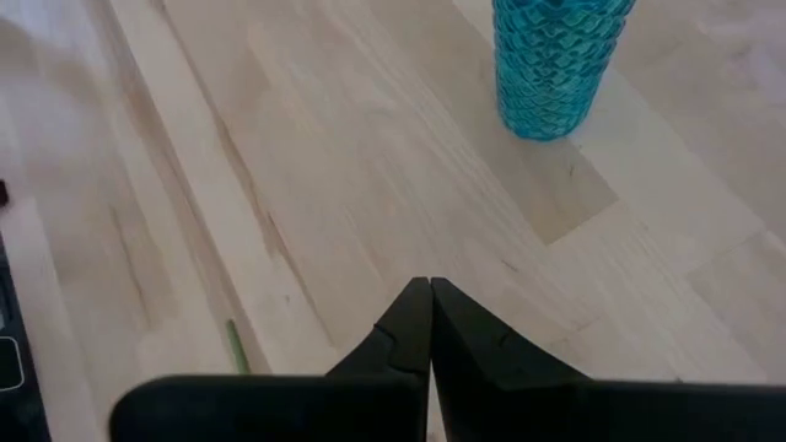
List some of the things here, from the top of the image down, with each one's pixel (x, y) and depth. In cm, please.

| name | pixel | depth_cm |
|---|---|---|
| teal textured cup | [553, 57] | 16.0 |
| green stick | [241, 361] | 26.5 |
| black electronic device | [22, 415] | 29.4 |

